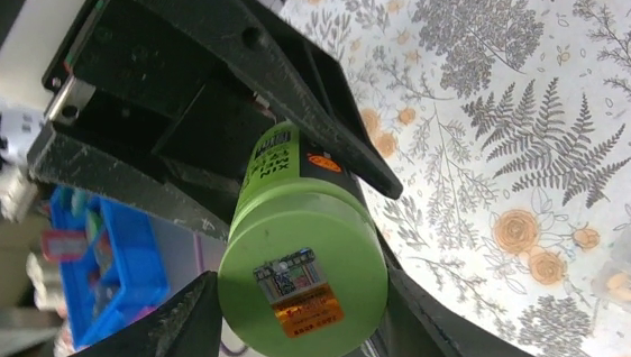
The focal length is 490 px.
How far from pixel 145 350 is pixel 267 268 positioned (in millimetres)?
53

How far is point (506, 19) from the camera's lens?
0.48 m

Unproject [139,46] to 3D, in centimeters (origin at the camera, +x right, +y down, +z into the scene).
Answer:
(-6.5, -4.9, 18.3)

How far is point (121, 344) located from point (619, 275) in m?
0.39

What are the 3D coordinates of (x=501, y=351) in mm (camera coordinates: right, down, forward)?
(32, 30, 82)

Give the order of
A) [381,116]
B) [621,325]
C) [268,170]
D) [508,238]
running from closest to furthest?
[268,170]
[621,325]
[508,238]
[381,116]

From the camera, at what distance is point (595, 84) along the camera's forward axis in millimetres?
419

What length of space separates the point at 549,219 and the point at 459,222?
0.08 metres

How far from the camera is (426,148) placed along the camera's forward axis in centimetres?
51.7

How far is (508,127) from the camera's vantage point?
0.46 meters

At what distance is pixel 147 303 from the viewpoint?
2.538 feet

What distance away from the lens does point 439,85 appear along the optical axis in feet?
1.71

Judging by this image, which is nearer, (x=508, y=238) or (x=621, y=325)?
(x=621, y=325)

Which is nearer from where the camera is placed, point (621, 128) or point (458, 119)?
point (621, 128)

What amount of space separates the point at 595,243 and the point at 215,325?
36.6cm

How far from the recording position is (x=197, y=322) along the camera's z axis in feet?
0.36

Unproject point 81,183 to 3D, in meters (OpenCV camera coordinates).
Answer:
(-0.091, 0.002, 0.187)

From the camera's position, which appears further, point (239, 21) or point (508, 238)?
point (508, 238)

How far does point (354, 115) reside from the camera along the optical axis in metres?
0.21

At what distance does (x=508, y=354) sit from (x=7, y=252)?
3.08m

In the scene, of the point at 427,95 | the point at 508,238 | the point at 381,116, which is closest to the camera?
the point at 508,238

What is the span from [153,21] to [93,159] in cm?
5.6

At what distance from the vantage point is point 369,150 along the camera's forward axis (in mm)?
200
